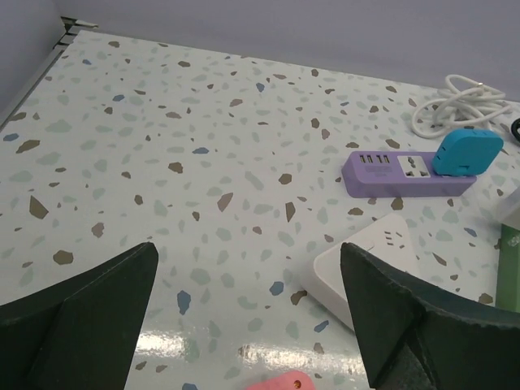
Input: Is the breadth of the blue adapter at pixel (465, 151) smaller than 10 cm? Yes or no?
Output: yes
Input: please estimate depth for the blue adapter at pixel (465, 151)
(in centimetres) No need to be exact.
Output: around 35 cm
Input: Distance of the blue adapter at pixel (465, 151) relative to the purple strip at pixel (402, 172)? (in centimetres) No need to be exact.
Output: around 7 cm
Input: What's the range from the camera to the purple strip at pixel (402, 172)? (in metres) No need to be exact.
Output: around 0.37 m
